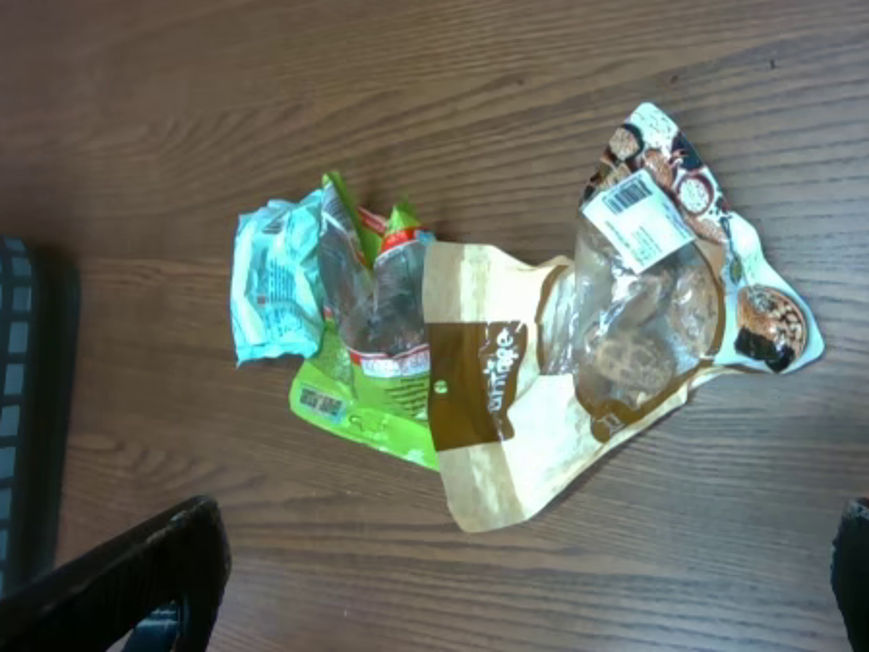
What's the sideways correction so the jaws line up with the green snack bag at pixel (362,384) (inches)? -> 4.0 to the left
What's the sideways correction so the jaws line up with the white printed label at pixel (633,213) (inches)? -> 2.1 to the right
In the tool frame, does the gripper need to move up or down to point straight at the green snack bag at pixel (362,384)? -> down
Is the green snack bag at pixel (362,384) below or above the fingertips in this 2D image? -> above
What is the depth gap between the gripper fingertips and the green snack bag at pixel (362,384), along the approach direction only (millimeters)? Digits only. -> 256
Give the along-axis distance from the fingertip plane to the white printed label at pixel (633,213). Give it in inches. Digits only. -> 9.2
